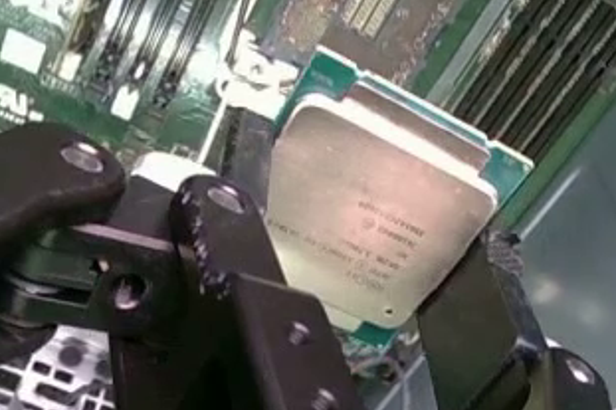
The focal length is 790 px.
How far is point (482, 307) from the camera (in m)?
0.142
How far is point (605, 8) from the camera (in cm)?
24.9
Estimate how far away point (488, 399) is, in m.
0.131
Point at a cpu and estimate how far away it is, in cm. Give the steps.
Pixel: (381, 203)
Endpoints: (271, 150), (460, 258)
Span in the image = sqrt((460 - 271)**2 + (258 - 150)**2) = 218 px
Actual span ~ 4.3 cm
Distance = focal length * actual span / span in the image = 790 * 4.3 / 218 = 15.6 cm
